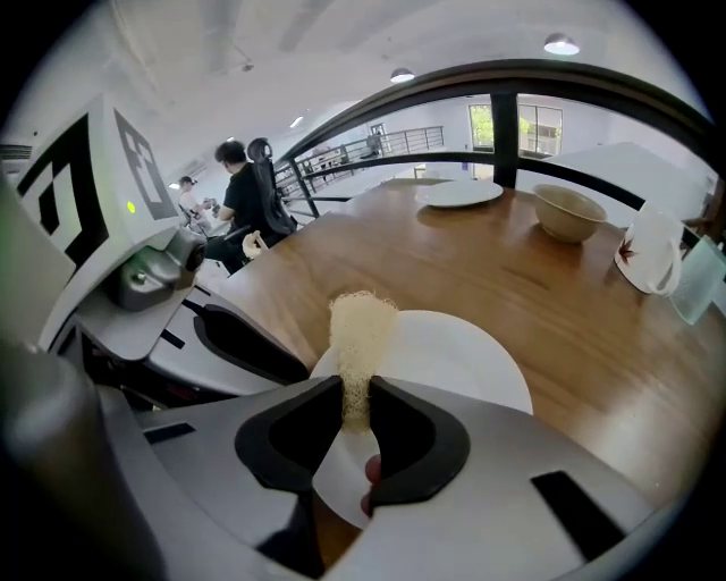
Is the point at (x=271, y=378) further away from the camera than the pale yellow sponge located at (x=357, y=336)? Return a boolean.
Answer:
false
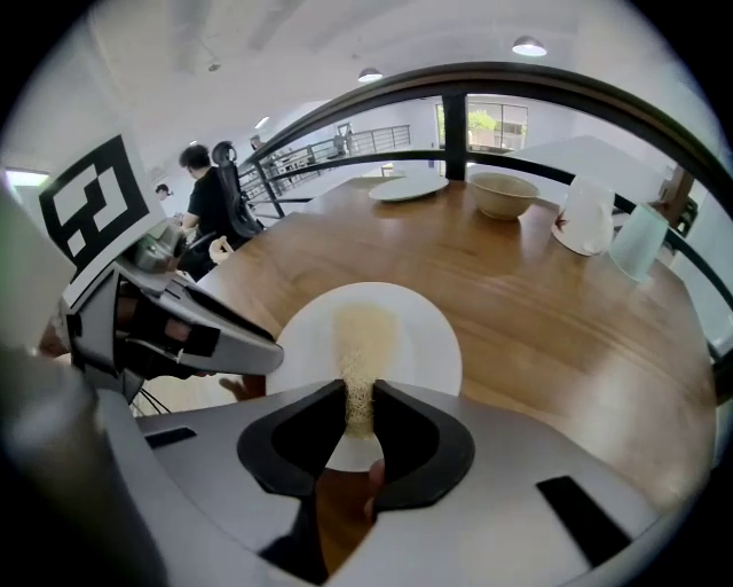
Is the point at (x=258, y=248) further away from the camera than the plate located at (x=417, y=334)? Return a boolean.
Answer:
true
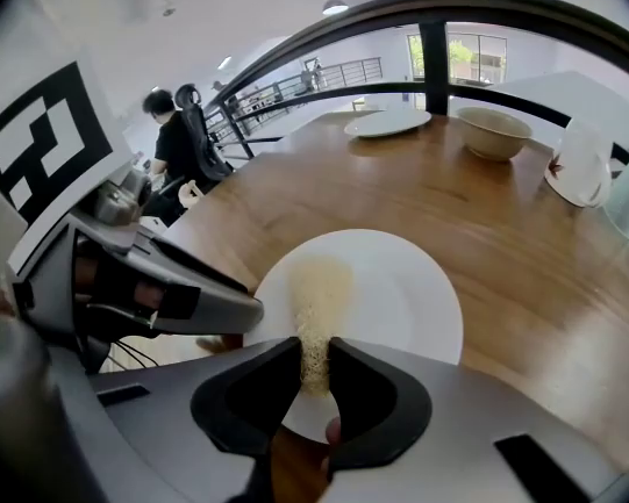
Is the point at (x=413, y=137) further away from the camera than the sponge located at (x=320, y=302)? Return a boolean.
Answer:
true
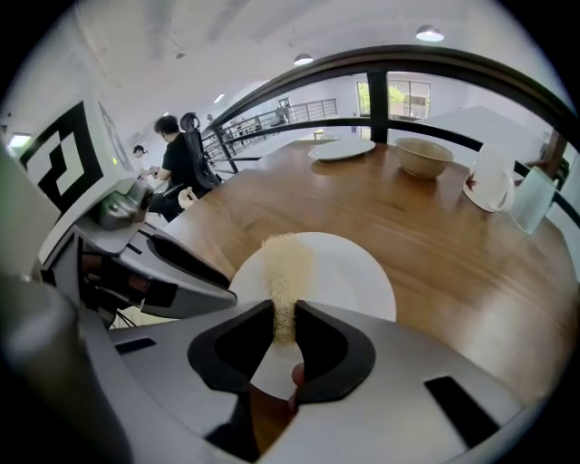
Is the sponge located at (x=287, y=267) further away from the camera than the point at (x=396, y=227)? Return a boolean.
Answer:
false
